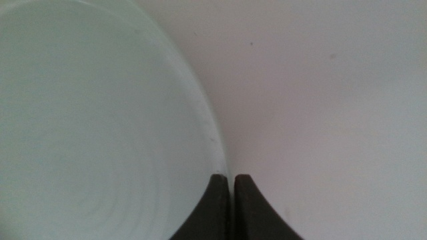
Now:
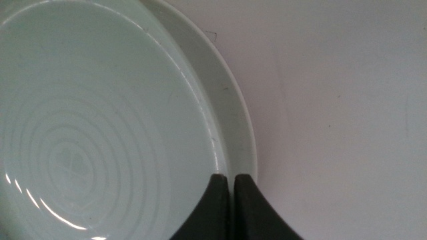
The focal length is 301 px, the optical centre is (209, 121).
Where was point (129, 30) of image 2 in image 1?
out of view
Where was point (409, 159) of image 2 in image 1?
out of view
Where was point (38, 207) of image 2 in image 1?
out of view
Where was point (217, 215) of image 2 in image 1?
on the gripper
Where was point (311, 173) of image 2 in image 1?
out of view
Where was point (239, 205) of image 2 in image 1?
on the gripper
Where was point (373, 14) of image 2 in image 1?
out of view
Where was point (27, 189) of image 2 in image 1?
out of view
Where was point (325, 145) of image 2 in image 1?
out of view
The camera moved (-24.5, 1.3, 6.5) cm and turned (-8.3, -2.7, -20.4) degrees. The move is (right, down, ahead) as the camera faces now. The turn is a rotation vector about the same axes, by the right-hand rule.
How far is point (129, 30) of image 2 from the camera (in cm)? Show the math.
Match in image 1: out of view, so can't triangulate
Depth ~ 14.0 cm
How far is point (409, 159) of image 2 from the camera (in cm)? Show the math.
Match in image 1: out of view, so can't triangulate
Depth ~ 14.5 cm
